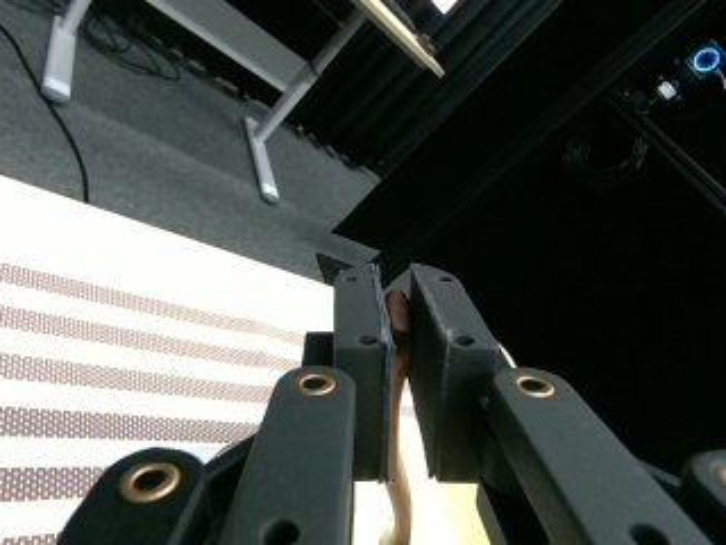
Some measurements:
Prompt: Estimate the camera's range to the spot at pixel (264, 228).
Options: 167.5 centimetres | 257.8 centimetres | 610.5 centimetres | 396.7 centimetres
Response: 167.5 centimetres

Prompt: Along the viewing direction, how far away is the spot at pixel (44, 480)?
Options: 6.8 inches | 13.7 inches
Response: 6.8 inches

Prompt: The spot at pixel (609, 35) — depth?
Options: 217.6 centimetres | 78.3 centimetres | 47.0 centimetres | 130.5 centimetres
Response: 130.5 centimetres

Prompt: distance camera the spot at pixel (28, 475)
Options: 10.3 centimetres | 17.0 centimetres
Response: 17.0 centimetres

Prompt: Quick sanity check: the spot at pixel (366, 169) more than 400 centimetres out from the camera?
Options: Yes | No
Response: No

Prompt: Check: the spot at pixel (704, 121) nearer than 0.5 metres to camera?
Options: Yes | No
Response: No

